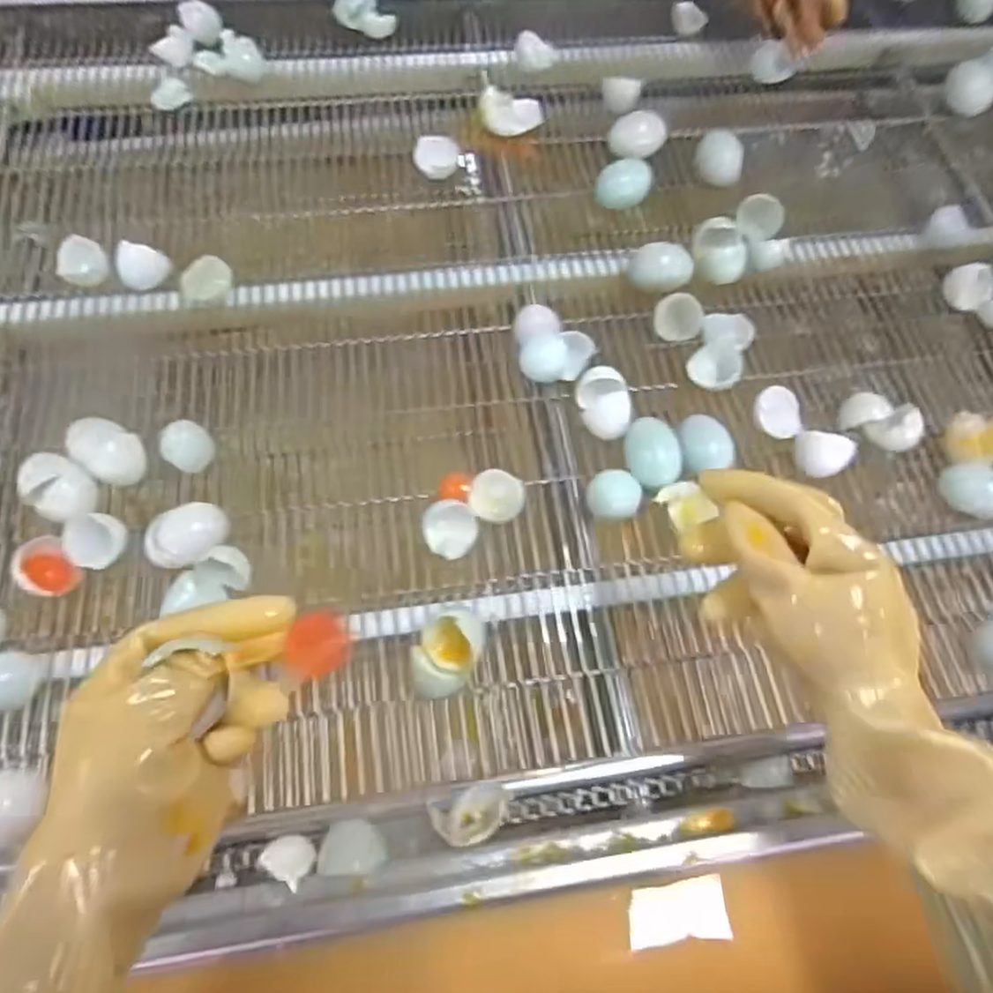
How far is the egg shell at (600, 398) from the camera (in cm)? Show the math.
Edges: (603, 365), (603, 440)
Physical size ≈ 6.7 cm
Size in the image = 440 − 365 = 75 px
Focal length ≈ 690 px
Depth = focal length × physical size ÷ size in the image = 690 × 6.7 ÷ 75 = 61.6 cm
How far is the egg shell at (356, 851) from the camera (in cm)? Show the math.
Edges: (318, 851), (387, 851)
Physical size ≈ 4.4 cm
Size in the image = 387 − 318 = 69 px
Depth = focal length × physical size ÷ size in the image = 690 × 4.4 ÷ 69 = 44.0 cm
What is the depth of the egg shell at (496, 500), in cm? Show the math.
Edges: (467, 496), (526, 496)
Physical size ≈ 4.8 cm
Size in the image = 526 − 467 = 59 px
Depth = focal length × physical size ÷ size in the image = 690 × 4.8 ÷ 59 = 56.1 cm
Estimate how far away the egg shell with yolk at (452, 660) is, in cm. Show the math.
Edges: (447, 610), (447, 697)
Physical size ≈ 6.5 cm
Size in the image = 697 − 610 = 87 px
Depth = focal length × physical size ÷ size in the image = 690 × 6.5 ÷ 87 = 51.6 cm
